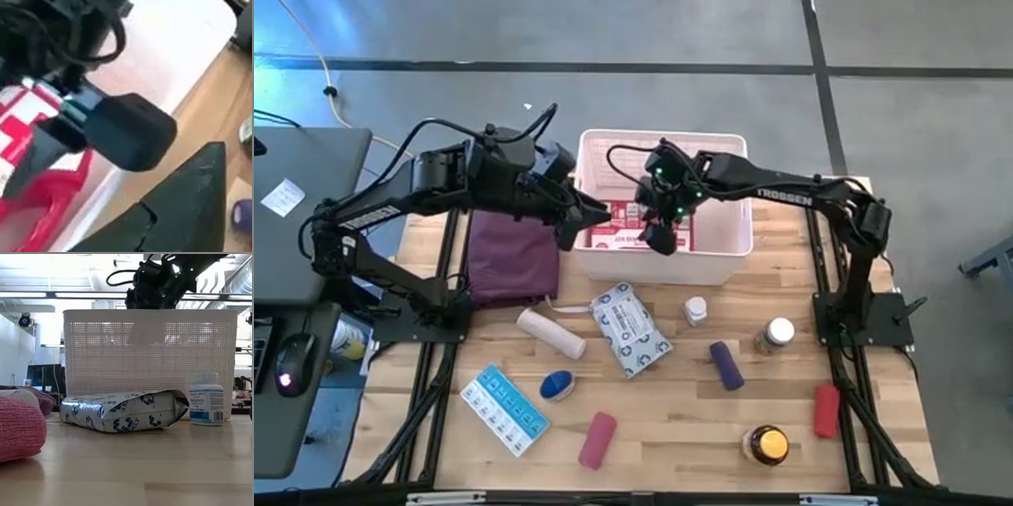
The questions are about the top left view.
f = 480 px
the point at column 220, row 189 distance from lens: 94 millimetres.
the point at column 87, row 223 distance from lens: 294 millimetres.
the point at column 58, row 122 distance from lens: 304 millimetres.
the point at column 151, row 167 distance from lens: 288 millimetres.
the point at column 96, row 34 distance from lens: 284 millimetres.
the point at column 151, row 246 distance from lens: 66 millimetres.
